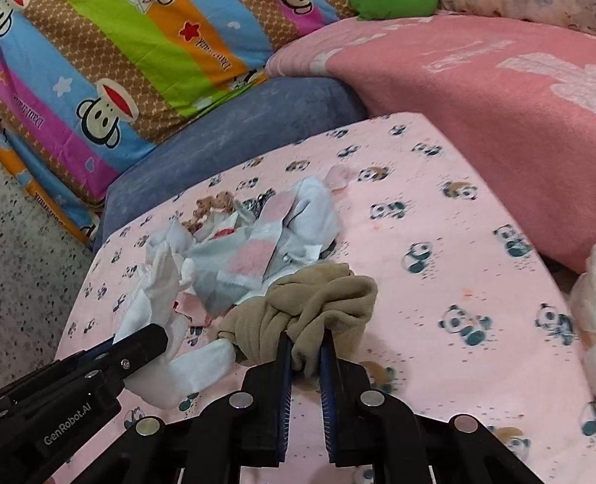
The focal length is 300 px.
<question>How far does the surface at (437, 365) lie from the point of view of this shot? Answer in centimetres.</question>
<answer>approx. 16.6 centimetres</answer>
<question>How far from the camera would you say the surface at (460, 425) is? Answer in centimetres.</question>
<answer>approx. 5.8 centimetres</answer>
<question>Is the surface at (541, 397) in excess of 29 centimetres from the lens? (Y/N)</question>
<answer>N</answer>
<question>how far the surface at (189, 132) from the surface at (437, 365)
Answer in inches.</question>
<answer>approx. 35.5 inches</answer>
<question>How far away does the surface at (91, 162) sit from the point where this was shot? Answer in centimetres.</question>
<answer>approx. 76.3 centimetres</answer>
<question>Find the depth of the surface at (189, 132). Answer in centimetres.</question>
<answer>approx. 84.5 centimetres</answer>
